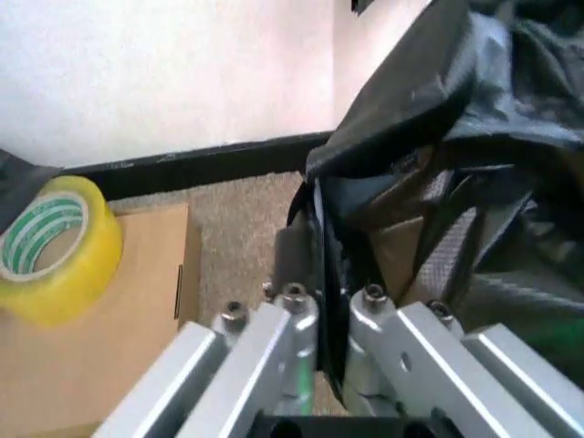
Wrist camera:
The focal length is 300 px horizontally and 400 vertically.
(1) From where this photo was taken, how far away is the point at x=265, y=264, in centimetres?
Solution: Roughly 39.5 centimetres.
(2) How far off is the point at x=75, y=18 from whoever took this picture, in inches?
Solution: 12.1 inches from the camera.
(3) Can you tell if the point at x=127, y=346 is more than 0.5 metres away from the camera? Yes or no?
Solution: no
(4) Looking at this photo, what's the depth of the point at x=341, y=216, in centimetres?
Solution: About 12.7 centimetres.
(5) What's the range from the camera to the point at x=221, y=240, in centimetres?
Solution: 41.2 centimetres, roughly.
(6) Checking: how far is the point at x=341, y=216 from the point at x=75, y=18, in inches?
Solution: Roughly 13.5 inches in a straight line.
